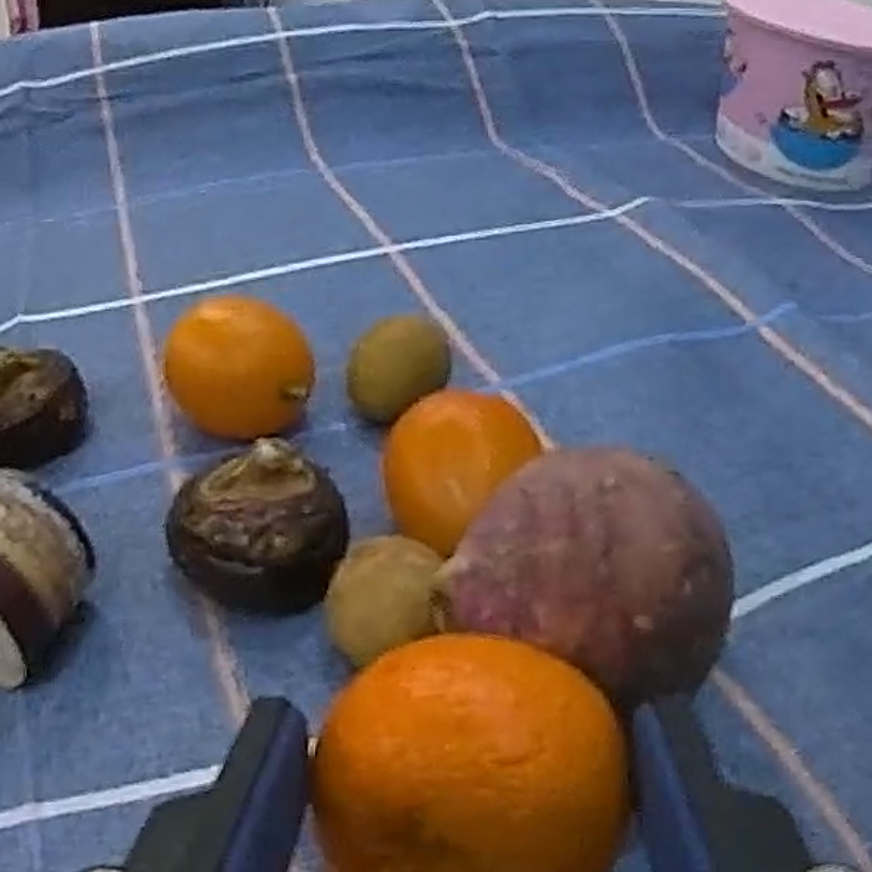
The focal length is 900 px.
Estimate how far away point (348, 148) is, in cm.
38.3
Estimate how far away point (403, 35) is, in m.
0.401
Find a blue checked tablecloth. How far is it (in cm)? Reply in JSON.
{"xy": [861, 606], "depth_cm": 18.1}
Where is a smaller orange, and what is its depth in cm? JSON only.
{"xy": [457, 466], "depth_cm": 17.5}
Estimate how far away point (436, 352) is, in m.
0.224
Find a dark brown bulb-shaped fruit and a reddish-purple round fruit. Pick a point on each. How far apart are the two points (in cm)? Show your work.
Dark brown bulb-shaped fruit: pixel (260, 525), depth ≈ 17.0 cm
Reddish-purple round fruit: pixel (597, 569), depth ≈ 13.2 cm
Difference in the image plane ≈ 5.9 cm
Depth difference = 17.0 − 13.2 = 3.8 cm
Distance = √(difference in the image plane² + depth difference²) = √(5.9² + 3.8²) = 7.0 cm
